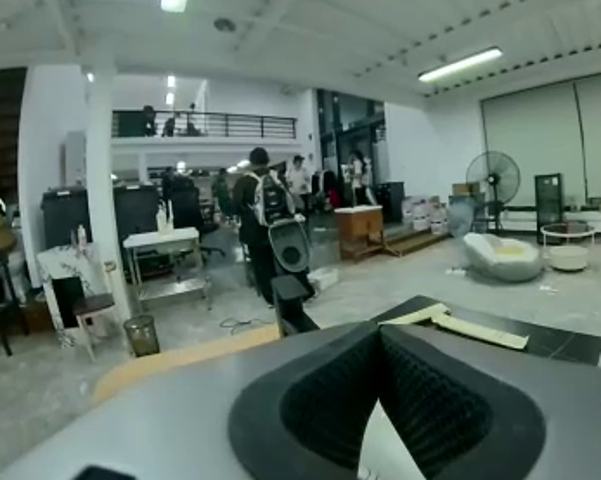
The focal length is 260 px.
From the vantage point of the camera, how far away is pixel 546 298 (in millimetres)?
1549

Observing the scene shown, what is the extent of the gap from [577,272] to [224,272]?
393.8 centimetres

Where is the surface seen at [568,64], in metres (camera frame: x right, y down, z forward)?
(3.842, -2.528, 1.965)

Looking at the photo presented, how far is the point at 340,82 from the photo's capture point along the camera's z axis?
3409 mm

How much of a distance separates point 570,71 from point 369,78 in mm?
3305

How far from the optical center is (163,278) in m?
3.091

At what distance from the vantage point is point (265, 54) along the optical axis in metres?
2.883

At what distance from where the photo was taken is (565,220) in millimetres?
2641

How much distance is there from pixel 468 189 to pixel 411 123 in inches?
71.79

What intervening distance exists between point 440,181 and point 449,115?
1.300 metres

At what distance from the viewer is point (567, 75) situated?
81.86 inches

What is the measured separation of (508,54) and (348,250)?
12.239 ft

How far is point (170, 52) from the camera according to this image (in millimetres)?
2478

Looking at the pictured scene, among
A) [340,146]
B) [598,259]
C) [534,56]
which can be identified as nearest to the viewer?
[598,259]

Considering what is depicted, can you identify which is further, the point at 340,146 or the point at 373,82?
the point at 340,146

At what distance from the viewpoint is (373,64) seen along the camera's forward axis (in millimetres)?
3144

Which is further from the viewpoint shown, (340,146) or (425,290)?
(340,146)

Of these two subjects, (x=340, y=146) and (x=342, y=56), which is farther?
(x=340, y=146)

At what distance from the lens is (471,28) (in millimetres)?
1830

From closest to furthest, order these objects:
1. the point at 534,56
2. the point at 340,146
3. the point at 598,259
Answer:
the point at 598,259 → the point at 534,56 → the point at 340,146

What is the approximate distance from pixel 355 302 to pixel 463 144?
361.7 centimetres

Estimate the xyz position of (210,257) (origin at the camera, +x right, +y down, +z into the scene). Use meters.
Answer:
(-1.284, 0.260, 3.846)

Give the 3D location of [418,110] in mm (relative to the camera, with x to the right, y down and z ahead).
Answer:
(2243, -2564, 4352)
